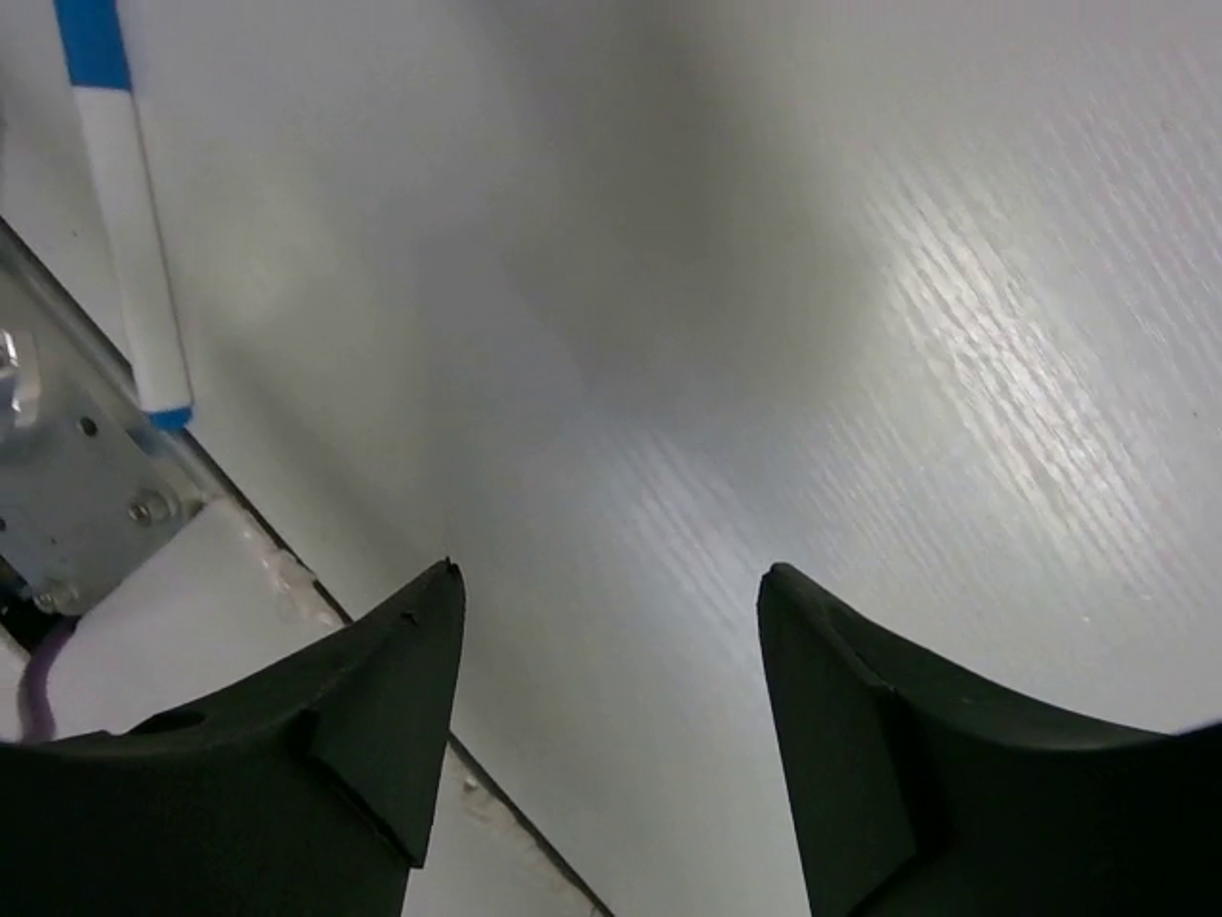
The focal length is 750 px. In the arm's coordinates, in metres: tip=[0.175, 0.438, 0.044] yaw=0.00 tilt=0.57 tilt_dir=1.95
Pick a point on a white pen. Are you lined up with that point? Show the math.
White pen: pixel (90, 33)
Where the gripper would land: (662, 477)
Gap right in the image ≈ -0.145 m
Gap up in the image ≈ 0.112 m
Image right, in the arm's axes = (cos(yaw), sin(yaw)) = (cos(0.00), sin(0.00)) = (1.000, 0.000)
Image up, in the arm's axes = (-sin(yaw), cos(yaw)) = (0.000, 1.000)
Move = gap right · image right + gap up · image up = -0.145 · (1.000, 0.000) + 0.112 · (0.000, 1.000) = (-0.145, 0.112) m
Target = tip + move = (0.175, 0.438) + (-0.145, 0.112) = (0.030, 0.550) m
Length of the move = √((-0.145)² + 0.112²) = 0.183 m
Lined up (within 0.02 m)? 0.183 ≥ 0.02, so no
